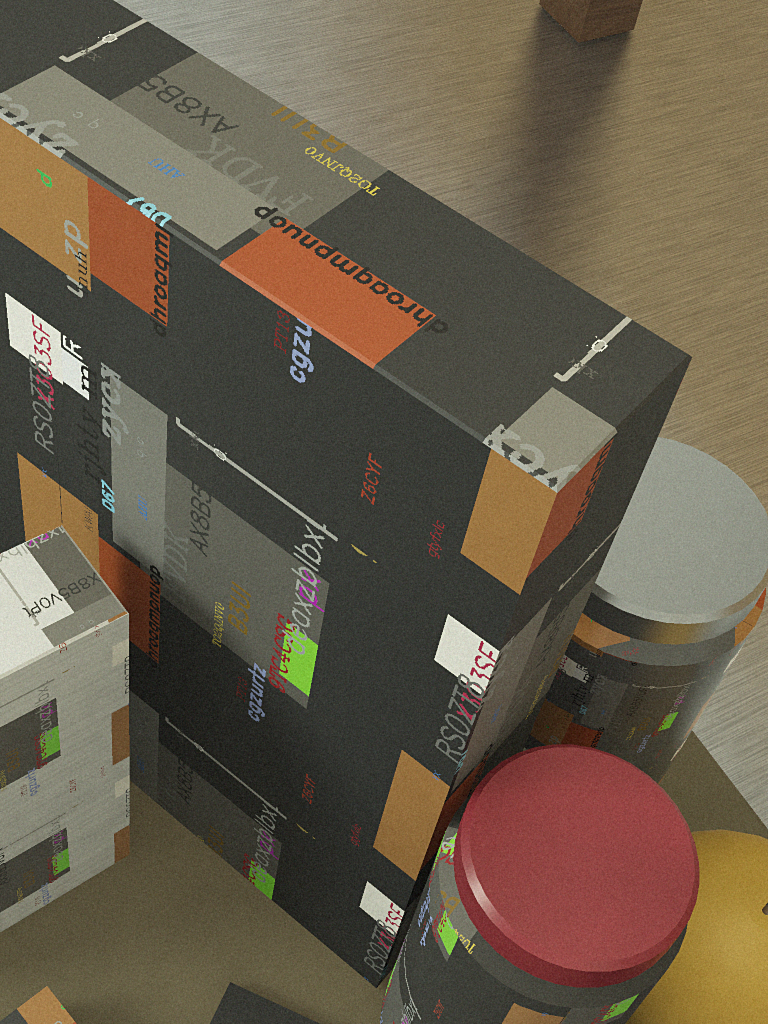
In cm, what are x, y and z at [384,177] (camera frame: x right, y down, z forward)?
(0.0, -7.9, 33.5)

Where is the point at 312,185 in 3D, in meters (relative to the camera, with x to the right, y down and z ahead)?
(-0.017, -0.075, 0.330)

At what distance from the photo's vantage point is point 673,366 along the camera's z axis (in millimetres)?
309

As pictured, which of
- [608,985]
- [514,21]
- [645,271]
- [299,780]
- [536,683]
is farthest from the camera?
[514,21]

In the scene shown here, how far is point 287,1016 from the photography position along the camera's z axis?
0.48 metres

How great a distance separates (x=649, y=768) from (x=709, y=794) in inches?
3.22

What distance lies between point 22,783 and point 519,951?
0.16 metres

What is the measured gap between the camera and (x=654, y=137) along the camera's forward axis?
189.9 centimetres

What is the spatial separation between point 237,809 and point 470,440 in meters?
0.23

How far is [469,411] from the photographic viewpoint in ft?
0.96

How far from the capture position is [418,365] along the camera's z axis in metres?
0.30

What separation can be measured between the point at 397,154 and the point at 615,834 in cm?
151.9

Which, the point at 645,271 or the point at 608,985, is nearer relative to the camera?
the point at 608,985

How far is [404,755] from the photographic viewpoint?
0.38 m

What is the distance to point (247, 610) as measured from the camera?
0.39 meters

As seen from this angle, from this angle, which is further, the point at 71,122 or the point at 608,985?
the point at 608,985

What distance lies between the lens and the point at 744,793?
129.1 centimetres
